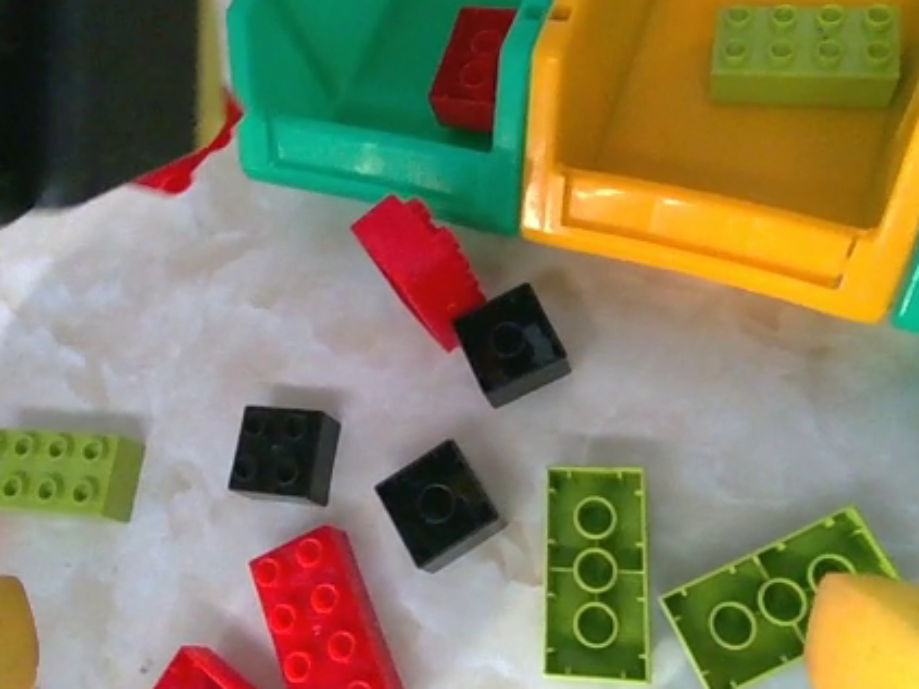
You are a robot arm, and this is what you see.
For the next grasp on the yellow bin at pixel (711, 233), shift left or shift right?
right
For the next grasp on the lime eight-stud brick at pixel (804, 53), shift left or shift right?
right
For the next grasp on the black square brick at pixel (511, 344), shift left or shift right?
right
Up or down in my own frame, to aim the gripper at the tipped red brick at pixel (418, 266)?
down
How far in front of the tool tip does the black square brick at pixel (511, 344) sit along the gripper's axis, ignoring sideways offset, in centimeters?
19.4
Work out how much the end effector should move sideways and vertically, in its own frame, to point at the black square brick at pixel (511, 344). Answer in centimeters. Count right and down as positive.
3.3, 7.4
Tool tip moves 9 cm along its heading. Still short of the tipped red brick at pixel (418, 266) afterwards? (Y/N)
Y.
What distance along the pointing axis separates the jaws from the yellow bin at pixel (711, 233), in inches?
7.4
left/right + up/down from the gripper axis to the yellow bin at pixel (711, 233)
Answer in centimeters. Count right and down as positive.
9.5, 2.9
